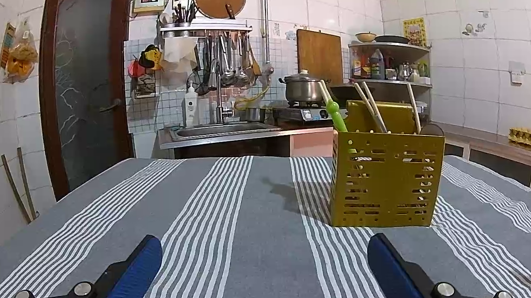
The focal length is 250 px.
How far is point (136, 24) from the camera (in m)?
1.25
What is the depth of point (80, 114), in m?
1.26
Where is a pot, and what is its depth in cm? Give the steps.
Location: (302, 87)
Edges: (298, 73), (302, 102)
Apparent span = √((302 - 298)² + (102 - 73)²) = 29 px
Actual span ≈ 17.5 cm
Depth = focal length × actual span / apparent span = 250 × 17.5 / 29 = 150.9 cm
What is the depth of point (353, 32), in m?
1.92
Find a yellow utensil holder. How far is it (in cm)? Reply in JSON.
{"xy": [385, 177], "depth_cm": 29.4}
